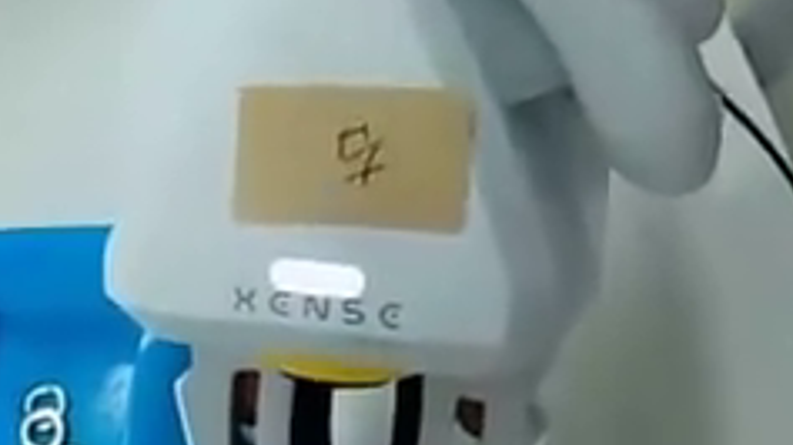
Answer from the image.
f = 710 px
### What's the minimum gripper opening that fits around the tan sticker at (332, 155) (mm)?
15 millimeters

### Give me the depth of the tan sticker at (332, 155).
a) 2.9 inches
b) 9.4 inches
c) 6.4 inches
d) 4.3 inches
a

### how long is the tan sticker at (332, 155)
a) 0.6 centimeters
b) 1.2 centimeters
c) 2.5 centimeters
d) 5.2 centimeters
c

